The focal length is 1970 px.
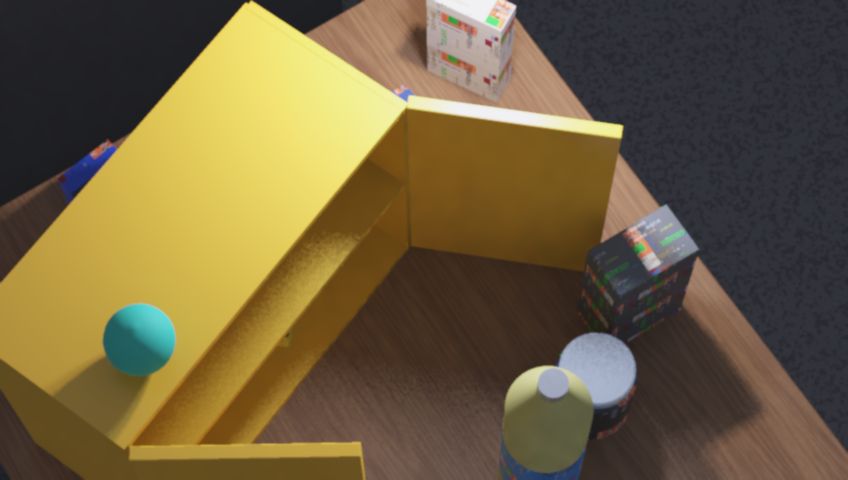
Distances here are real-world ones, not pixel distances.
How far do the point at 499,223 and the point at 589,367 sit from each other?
7.72 inches

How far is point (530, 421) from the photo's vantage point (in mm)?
1920

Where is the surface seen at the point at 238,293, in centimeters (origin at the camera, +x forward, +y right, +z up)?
(186.9, -17.6, -5.1)

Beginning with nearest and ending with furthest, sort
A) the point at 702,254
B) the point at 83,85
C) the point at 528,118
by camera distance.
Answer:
the point at 528,118, the point at 83,85, the point at 702,254

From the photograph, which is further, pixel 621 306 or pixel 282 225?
pixel 621 306

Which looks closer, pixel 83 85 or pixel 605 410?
pixel 605 410

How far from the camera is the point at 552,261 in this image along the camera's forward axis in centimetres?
224.5

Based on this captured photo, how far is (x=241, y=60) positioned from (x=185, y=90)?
0.064 m

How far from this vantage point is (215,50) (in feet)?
6.465

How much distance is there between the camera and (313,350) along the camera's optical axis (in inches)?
87.22

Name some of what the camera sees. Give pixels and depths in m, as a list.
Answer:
- jar (603, 378): 2.085 m

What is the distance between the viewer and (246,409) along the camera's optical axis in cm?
218.9

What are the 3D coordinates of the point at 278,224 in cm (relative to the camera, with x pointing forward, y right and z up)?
(189.6, -14.0, 1.5)

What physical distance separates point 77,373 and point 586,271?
58.0 cm

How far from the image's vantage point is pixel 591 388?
6.827 feet

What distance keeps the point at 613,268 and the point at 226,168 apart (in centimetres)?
43.0

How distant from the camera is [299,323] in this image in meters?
2.228

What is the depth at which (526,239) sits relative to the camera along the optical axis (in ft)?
7.212
